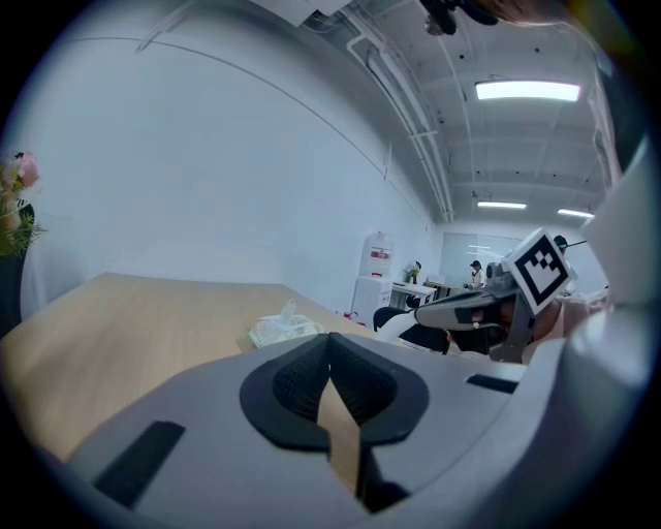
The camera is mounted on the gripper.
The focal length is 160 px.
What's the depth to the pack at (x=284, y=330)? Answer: Around 307 mm
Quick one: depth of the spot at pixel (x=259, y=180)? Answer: Around 809 mm
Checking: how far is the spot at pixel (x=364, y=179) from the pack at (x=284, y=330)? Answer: Around 1599 mm
